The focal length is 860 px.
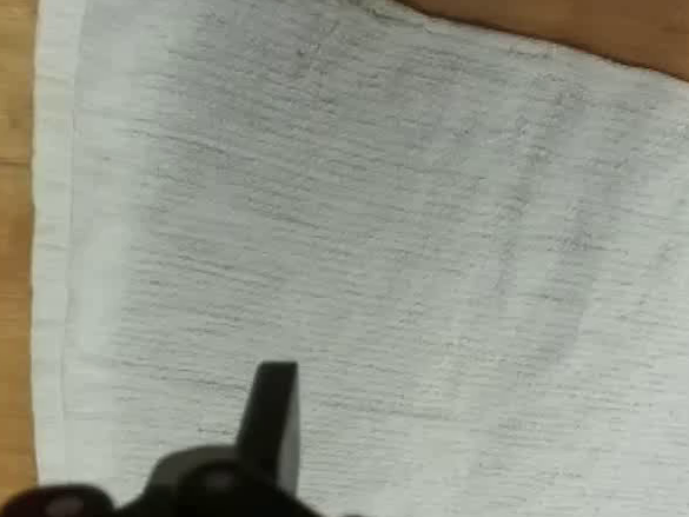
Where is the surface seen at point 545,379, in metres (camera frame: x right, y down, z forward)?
(0.093, 0.056, 0.395)

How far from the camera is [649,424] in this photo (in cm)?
41.3

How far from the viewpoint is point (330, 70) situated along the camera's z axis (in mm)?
318

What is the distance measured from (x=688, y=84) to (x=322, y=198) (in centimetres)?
14.9

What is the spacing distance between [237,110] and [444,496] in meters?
0.22

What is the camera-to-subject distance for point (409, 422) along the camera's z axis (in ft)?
1.31

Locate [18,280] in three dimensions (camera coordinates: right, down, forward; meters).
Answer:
(-0.131, 0.009, 0.353)

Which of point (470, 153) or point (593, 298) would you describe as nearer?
point (470, 153)

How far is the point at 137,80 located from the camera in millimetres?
315

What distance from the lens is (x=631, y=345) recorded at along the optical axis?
389 mm

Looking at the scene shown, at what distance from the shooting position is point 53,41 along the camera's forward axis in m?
0.31

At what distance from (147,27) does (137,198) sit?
0.07 m

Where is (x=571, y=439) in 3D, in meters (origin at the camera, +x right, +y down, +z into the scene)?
(0.110, 0.088, 0.413)

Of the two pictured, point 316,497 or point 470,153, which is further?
point 316,497

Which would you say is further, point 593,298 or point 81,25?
point 593,298

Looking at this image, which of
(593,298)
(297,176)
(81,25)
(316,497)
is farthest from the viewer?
(316,497)

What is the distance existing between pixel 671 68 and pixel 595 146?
0.04 m

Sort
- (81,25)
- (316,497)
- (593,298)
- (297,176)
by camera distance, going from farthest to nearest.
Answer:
(316,497), (593,298), (297,176), (81,25)

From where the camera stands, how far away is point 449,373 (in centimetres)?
38.9

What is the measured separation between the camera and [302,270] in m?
0.36

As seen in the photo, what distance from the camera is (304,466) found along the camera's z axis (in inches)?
16.08

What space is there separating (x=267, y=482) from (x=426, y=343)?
0.27 m

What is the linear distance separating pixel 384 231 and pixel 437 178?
1.21 inches
